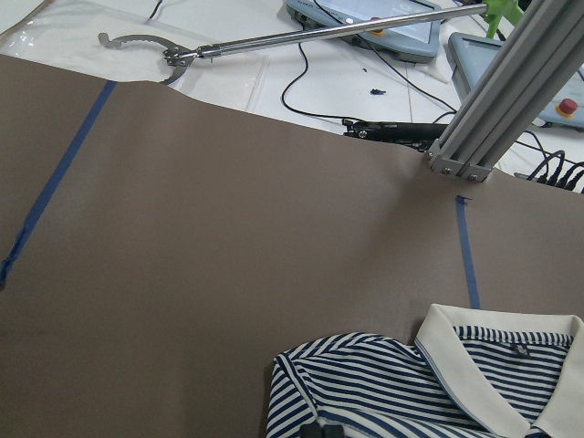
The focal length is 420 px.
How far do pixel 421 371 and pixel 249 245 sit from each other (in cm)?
18.0

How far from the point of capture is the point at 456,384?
1.133 feet

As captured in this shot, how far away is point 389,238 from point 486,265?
0.344ft

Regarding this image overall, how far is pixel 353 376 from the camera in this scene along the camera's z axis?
332mm

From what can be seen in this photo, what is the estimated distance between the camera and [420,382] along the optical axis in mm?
340

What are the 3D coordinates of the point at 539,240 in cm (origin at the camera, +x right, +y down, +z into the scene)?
(27.1, 2.1, 46.5)

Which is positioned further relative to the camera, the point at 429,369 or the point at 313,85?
the point at 313,85

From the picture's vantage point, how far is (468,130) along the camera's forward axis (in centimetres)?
43.5

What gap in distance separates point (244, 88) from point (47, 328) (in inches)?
18.50

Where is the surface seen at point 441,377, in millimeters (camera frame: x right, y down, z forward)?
(121, 127, 346)

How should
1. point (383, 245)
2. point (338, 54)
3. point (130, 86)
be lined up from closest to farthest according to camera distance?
point (383, 245)
point (130, 86)
point (338, 54)

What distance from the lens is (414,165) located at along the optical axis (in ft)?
1.60

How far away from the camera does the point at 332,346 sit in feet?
1.12

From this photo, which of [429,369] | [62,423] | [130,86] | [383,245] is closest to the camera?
[62,423]

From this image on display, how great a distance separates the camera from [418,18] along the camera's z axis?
767 mm

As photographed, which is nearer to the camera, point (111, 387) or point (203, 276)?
point (111, 387)

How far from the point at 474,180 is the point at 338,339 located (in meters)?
0.27

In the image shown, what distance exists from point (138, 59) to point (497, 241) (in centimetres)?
55.7

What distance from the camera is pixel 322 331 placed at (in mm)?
351

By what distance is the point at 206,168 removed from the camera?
0.42 meters

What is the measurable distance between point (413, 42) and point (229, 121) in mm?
498

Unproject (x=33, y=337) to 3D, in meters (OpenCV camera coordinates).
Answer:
(-0.185, 0.082, 0.301)

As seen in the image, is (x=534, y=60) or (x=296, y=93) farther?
(x=296, y=93)
